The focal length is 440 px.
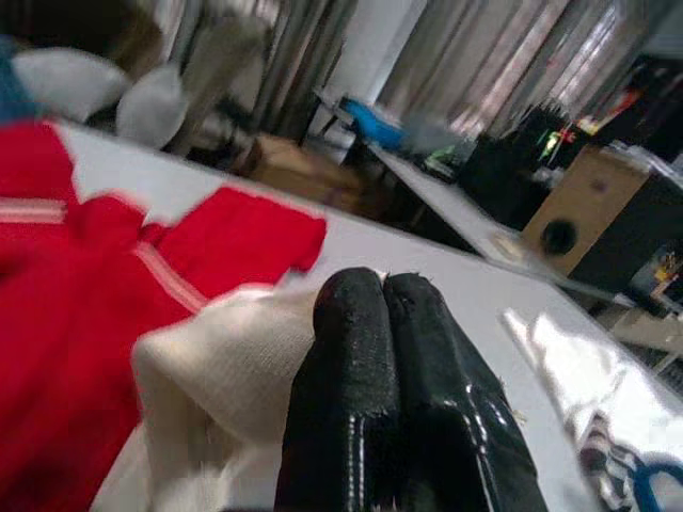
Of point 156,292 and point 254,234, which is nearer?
point 156,292

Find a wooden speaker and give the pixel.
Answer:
(582, 213)

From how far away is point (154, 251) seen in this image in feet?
1.169

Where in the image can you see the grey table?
(427,268)

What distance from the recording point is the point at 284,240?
0.496 metres

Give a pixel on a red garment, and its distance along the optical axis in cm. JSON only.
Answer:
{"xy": [97, 309], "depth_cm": 23.0}

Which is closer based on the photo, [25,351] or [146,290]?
[25,351]

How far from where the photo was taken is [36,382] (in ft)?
0.609

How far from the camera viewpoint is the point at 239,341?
0.313ft

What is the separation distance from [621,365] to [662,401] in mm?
97

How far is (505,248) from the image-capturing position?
1061 millimetres

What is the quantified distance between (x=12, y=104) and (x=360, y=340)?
307 mm

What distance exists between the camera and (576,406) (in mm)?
537

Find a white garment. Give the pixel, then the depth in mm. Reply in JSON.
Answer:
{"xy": [219, 373], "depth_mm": 94}

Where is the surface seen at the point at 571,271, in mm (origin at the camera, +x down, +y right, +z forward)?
(41, 582, 1111)

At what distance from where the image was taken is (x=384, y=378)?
0.062m

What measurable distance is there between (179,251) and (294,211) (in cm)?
19.6

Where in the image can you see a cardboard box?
(300,172)

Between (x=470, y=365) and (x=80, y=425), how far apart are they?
20.4 cm

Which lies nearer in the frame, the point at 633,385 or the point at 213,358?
the point at 213,358

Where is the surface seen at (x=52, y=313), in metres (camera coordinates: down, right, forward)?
(0.028, -0.143, 0.209)

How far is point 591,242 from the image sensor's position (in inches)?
42.51
